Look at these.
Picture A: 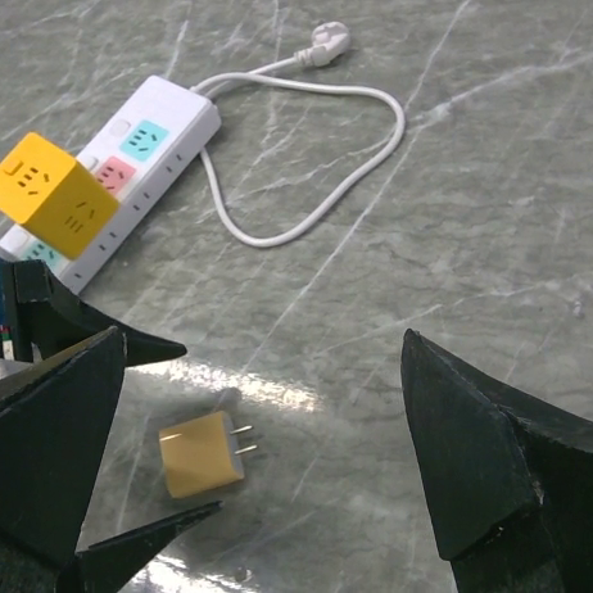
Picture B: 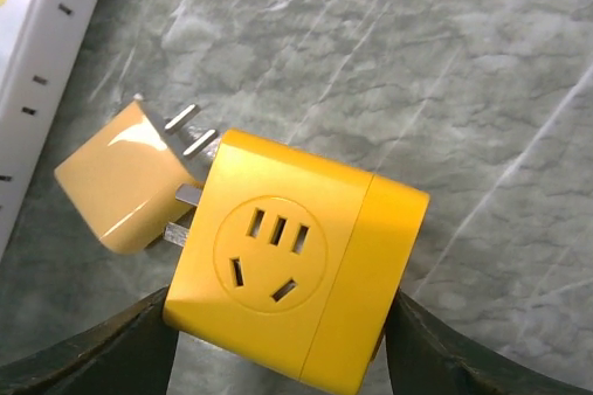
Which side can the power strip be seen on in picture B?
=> left
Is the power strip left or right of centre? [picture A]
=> left
